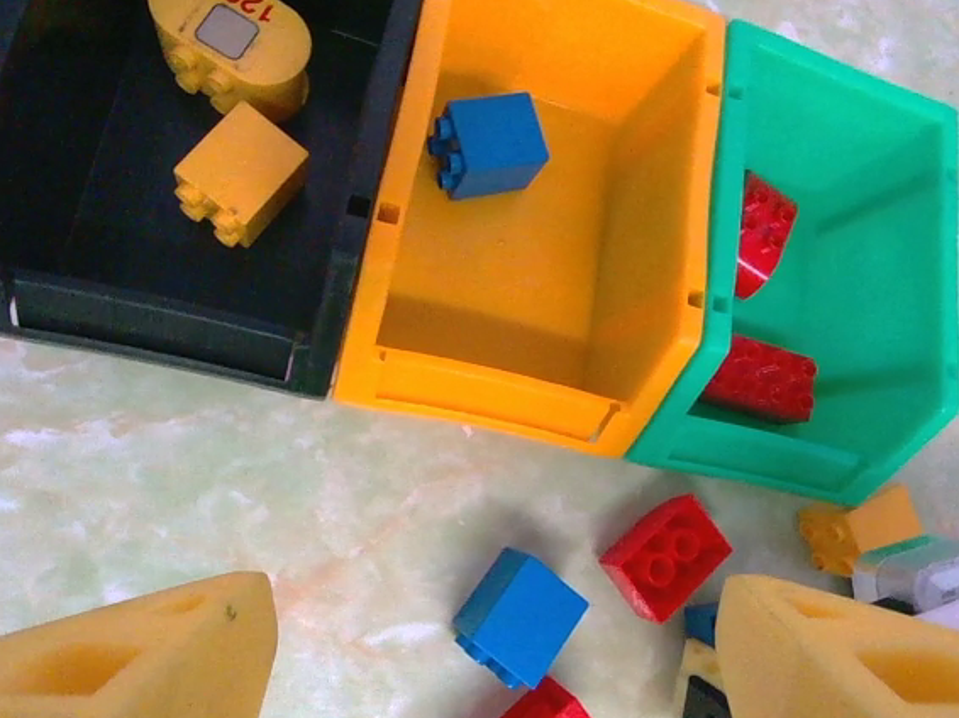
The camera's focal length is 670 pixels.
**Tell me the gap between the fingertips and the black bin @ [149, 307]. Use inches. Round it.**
Around 7 inches

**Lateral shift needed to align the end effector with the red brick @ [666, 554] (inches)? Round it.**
Right 3 inches

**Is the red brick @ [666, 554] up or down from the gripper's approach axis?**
Down

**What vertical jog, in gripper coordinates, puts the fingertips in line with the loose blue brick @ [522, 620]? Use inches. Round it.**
Down 5 inches

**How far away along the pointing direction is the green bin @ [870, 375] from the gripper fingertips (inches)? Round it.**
Around 8 inches

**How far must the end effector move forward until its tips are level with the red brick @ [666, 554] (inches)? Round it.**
Around 6 inches

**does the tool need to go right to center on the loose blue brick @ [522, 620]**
Yes

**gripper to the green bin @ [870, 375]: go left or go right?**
Right

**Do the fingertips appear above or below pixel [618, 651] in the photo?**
Above

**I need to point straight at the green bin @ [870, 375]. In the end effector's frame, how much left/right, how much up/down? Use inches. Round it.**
Right 7 inches, then down 3 inches

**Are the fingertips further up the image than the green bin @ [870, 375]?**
No

